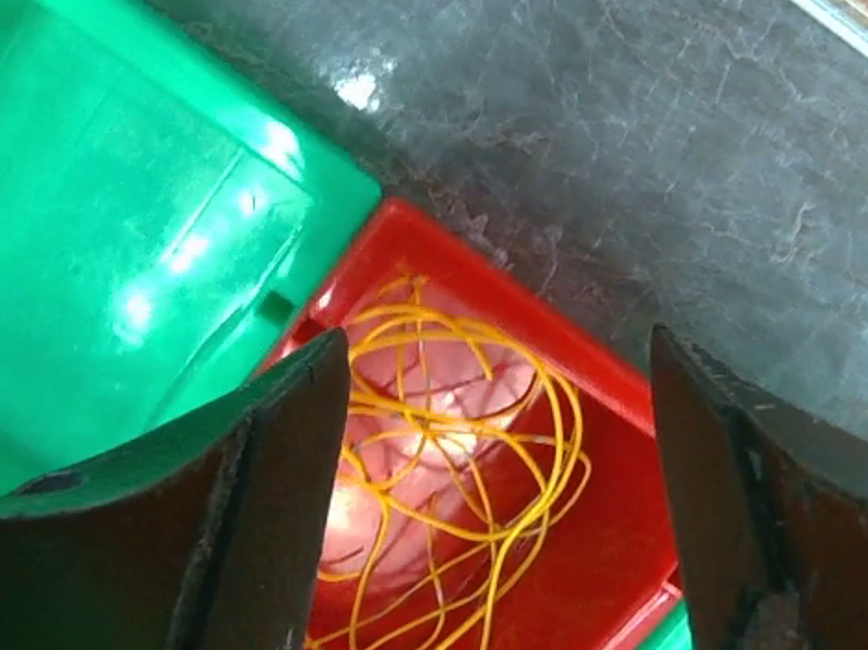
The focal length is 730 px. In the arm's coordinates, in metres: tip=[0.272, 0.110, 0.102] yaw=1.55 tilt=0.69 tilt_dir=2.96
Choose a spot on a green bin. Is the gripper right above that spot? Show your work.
Green bin: at (124, 222)
Going straight down, the gripper lands at: (490, 335)
Error right in the picture ≈ -0.104 m
Error up in the picture ≈ 0.017 m
Picture right, in the arm's axes = (cos(yaw), sin(yaw)) = (cos(1.55), sin(1.55)) = (0.021, 1.000)
Picture up, in the arm's axes = (-sin(yaw), cos(yaw)) = (-1.000, 0.021)
Move = error right × picture right + error up × picture up = -0.104 × (0.021, 1.000) + 0.017 × (-1.000, 0.021) = (-0.019, -0.104) m
Goal = tip + move = (0.272, 0.110) + (-0.019, -0.104) = (0.253, 0.006) m
Length of the move = √((-0.019)² + (-0.104)²) = 0.106 m
Lined up (within 0.02 m)? 0.106 ≥ 0.02, so no
